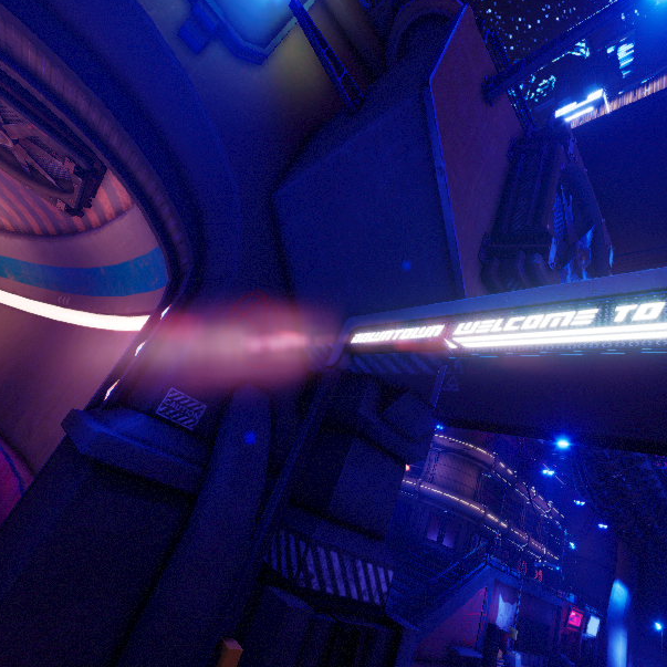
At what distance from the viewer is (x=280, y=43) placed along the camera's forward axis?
1019cm

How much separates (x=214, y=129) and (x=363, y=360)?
21.8 ft

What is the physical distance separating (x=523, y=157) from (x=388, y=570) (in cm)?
955

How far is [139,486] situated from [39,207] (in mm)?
19469

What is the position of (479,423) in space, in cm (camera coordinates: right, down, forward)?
(149, 91, 355)

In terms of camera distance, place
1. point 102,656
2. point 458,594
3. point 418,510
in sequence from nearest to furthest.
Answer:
point 102,656
point 458,594
point 418,510

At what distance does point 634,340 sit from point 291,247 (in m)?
7.67

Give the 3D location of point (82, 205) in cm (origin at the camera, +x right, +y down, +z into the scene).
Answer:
(-1051, -538, 1516)

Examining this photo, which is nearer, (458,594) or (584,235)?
(584,235)

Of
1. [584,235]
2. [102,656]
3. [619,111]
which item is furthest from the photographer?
[619,111]

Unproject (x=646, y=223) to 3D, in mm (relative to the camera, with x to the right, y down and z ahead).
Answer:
(56749, -19793, 63370)

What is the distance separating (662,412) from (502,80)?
728cm

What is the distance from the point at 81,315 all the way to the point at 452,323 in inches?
923

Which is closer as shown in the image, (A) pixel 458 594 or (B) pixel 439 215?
(B) pixel 439 215

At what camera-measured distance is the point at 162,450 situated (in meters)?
6.94

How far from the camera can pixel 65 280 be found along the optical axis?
21.8 m

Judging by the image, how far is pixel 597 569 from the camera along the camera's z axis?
37976mm

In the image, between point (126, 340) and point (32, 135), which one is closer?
point (32, 135)

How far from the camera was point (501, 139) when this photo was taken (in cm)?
739

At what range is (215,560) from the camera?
619 centimetres

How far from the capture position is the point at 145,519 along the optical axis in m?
6.70

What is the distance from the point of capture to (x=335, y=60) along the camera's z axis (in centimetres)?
801

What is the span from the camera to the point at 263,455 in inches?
302
